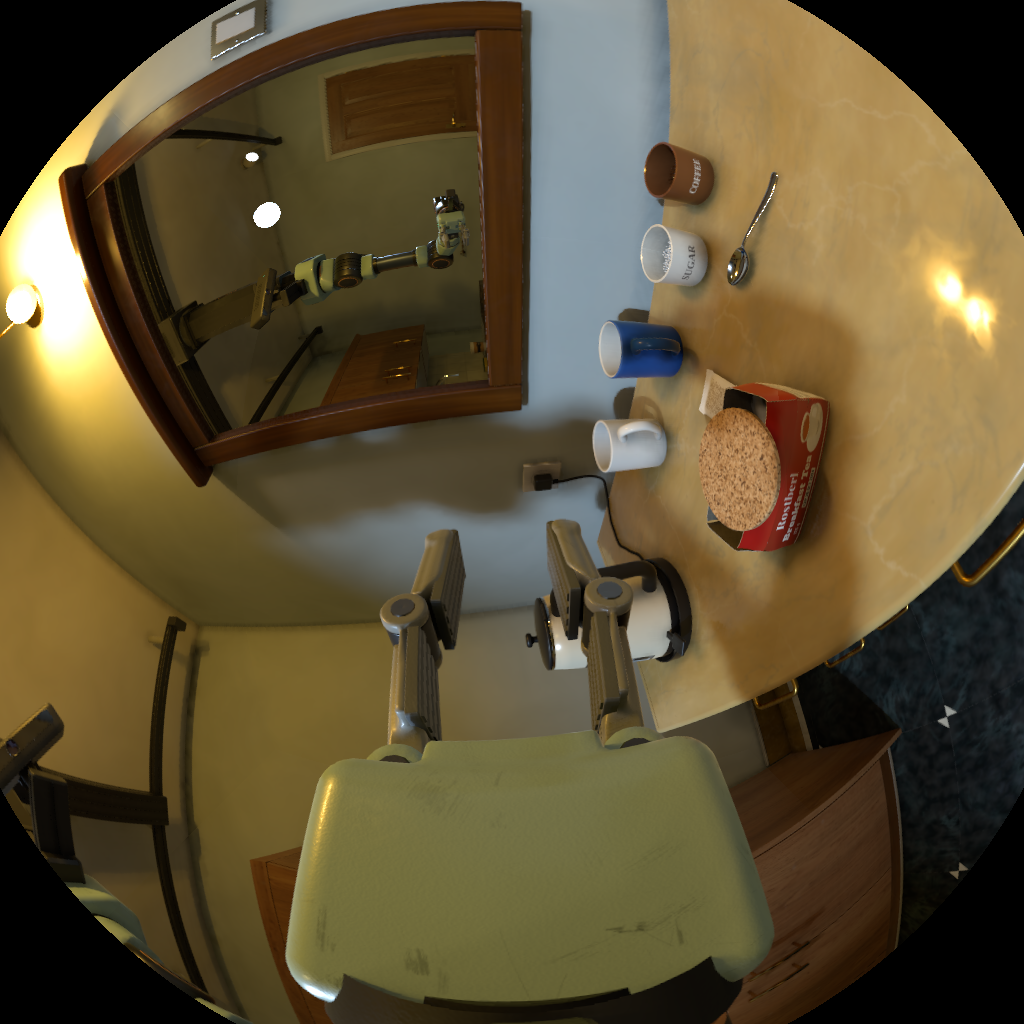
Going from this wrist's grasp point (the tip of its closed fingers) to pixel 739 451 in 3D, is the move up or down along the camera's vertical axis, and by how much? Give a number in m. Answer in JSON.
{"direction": "up", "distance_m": 0.070}

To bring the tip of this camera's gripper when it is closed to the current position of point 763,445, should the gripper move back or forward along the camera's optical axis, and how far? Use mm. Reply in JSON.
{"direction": "forward", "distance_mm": 69}

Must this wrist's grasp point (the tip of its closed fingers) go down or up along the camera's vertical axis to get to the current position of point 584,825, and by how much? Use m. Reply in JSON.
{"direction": "down", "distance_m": 0.022}

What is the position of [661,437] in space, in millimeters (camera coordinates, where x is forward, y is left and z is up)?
(479, -221, 110)

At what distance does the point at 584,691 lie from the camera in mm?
1134

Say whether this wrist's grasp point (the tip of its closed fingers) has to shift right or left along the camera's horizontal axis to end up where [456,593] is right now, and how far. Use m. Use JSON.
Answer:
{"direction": "left", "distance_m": 0.018}

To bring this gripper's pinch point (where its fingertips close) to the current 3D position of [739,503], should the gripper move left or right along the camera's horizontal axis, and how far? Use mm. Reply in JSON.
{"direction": "right", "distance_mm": 184}

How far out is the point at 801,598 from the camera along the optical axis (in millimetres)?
248

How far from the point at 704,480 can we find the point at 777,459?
0.093m

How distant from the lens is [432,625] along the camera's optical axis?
10.5cm

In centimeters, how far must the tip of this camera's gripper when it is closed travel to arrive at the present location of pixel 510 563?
94.3

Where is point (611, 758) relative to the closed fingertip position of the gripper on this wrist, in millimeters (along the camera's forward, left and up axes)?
(-89, -19, -17)

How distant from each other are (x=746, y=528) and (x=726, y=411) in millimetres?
95

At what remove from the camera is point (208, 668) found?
42.71 inches

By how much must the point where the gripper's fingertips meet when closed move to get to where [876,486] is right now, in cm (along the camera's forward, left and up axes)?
(2.5, -27.5, 4.1)

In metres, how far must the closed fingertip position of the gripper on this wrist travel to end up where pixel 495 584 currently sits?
1.055

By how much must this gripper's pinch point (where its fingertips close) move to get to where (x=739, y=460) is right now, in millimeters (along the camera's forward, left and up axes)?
(98, -181, 63)

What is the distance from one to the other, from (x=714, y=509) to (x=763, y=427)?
0.310 ft

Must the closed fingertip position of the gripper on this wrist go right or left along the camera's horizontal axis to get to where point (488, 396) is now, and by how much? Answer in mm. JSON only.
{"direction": "left", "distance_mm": 37}

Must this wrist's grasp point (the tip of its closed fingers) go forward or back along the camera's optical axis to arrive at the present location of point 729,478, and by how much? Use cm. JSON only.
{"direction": "forward", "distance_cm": 11.4}
